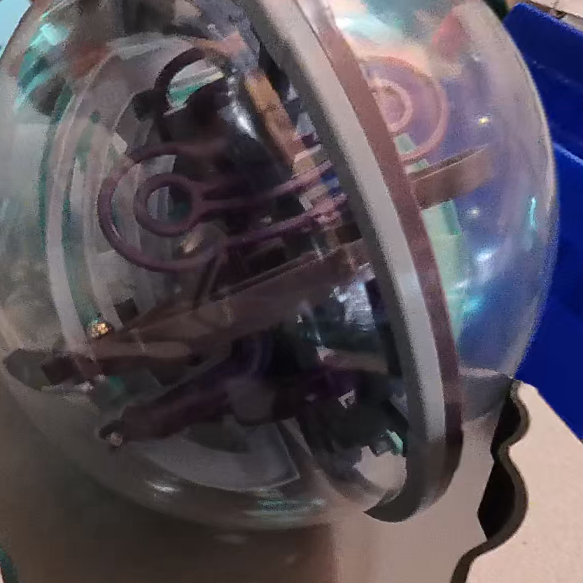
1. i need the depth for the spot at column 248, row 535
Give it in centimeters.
Approximately 18.6 cm.
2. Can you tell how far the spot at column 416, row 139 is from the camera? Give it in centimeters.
Somewhere near 10.7 cm.
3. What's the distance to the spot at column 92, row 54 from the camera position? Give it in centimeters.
Somewhere near 12.0 cm.
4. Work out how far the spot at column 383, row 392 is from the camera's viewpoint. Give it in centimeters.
Somewhere near 10.3 cm.
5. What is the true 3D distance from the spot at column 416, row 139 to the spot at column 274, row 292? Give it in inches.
Just about 1.4 in.
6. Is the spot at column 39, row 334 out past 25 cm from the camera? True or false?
False
